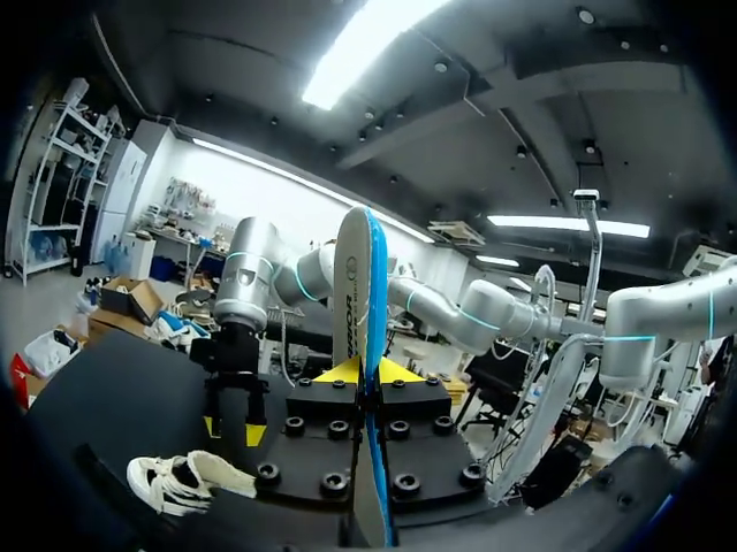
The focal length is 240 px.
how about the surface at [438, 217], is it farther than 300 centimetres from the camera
yep
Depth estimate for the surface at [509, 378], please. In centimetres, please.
122.3 centimetres
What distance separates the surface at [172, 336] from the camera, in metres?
0.877 metres
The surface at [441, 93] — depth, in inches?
81.2 inches
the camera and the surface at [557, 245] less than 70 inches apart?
nope
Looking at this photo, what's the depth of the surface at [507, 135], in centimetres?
243.0 centimetres
